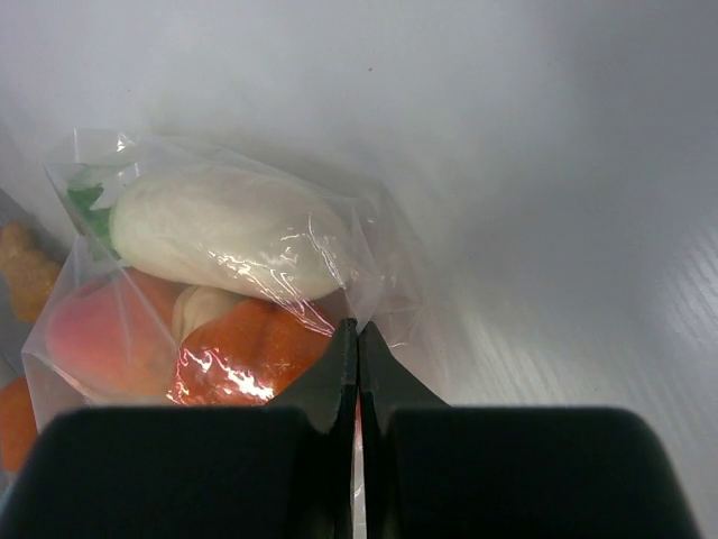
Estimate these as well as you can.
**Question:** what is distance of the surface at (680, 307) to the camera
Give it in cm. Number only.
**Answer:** 12.8

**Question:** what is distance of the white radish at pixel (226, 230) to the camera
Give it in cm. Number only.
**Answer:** 16.4

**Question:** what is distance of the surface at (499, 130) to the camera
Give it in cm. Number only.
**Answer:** 14.7

